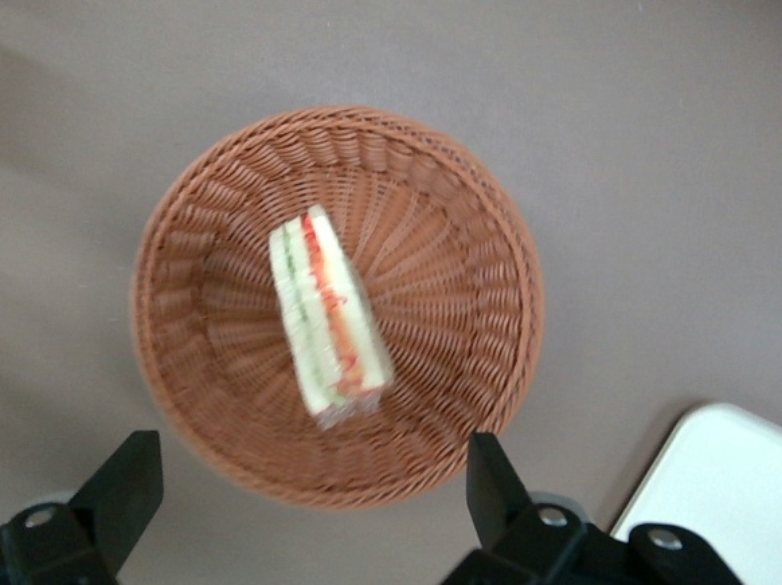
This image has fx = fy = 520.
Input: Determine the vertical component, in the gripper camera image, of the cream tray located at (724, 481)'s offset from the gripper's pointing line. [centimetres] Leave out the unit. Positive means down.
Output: 16.7
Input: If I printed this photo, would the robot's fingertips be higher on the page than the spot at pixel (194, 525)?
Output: yes
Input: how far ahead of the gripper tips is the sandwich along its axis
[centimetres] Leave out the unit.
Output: 16.1
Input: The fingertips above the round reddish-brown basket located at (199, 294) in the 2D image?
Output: no
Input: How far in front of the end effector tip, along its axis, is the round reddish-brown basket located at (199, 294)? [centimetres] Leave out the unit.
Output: 24.8
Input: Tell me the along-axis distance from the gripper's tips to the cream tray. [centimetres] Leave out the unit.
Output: 25.0
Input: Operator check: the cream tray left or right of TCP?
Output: right
